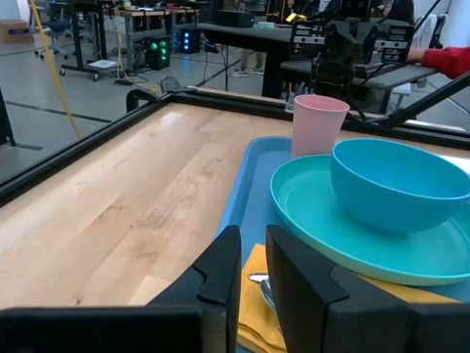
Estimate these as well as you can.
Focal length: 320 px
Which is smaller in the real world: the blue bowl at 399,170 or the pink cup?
pink cup

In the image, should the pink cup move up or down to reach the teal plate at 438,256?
down

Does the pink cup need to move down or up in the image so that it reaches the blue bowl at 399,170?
down

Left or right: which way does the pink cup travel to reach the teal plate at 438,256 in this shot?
right

